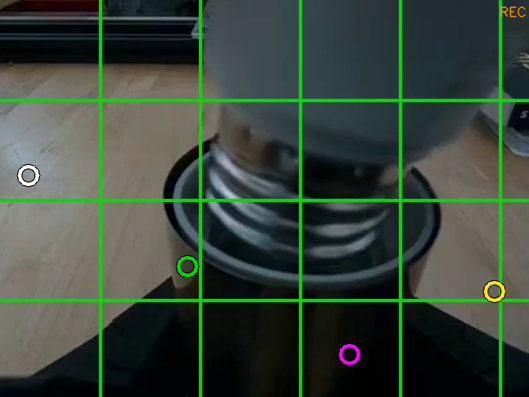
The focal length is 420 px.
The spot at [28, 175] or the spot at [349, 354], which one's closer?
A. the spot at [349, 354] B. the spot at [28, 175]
A.
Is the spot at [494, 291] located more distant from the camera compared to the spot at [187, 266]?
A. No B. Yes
B.
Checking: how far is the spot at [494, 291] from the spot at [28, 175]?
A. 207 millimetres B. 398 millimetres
A.
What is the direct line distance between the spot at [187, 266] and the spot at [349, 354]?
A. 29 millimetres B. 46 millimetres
A.
